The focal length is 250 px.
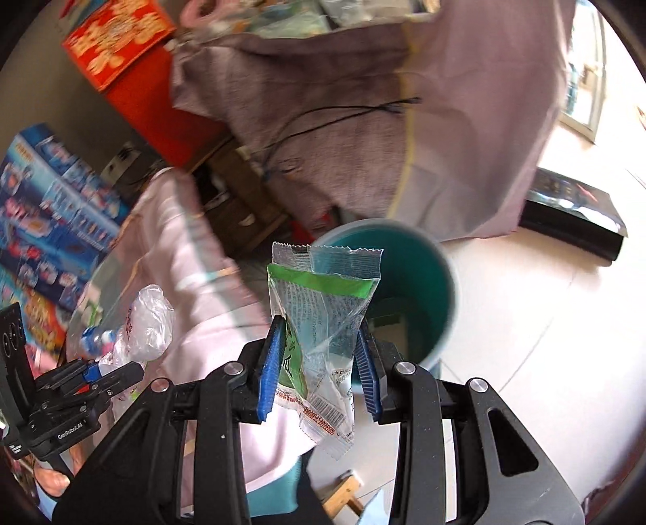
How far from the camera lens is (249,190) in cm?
71.9

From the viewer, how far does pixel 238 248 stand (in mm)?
833

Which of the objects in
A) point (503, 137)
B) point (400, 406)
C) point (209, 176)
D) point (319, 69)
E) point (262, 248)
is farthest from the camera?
point (262, 248)

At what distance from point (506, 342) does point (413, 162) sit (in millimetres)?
563

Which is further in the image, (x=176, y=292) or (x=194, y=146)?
(x=194, y=146)

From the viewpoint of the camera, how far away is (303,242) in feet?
2.766

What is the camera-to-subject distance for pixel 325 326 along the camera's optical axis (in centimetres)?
10.3

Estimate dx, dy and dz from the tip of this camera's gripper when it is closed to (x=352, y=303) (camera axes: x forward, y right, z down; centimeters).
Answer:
(-3.1, 1.2, -1.9)

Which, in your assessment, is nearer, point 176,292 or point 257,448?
point 257,448

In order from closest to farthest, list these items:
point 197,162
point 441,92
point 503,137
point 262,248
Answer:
point 503,137, point 441,92, point 197,162, point 262,248

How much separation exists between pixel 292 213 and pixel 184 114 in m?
0.447

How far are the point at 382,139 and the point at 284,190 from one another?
20.5cm

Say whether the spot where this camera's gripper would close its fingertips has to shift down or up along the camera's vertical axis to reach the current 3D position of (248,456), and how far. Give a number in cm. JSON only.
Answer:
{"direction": "down", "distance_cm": 16.6}

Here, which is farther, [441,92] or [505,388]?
[505,388]

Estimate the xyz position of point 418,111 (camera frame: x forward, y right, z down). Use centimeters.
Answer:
(36.0, 17.6, -26.4)

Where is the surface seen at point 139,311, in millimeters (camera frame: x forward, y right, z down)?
(145, -134, 38)

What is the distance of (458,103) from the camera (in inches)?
12.89

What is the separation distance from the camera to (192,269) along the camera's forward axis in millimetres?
333

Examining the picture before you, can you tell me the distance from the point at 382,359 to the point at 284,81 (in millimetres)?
546

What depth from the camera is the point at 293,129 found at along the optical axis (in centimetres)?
43.2

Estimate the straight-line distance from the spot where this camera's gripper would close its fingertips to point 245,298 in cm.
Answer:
22.4

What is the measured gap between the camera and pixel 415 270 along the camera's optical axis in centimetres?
38.2

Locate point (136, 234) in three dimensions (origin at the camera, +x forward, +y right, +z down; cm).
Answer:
(52.0, -48.1, -6.9)

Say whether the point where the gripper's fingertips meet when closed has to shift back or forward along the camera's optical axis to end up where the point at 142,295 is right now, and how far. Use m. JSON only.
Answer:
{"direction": "forward", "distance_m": 0.023}

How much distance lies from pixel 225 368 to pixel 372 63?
57.5 centimetres

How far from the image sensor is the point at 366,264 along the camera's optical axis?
0.102 m

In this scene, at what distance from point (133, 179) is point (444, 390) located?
115.5 cm
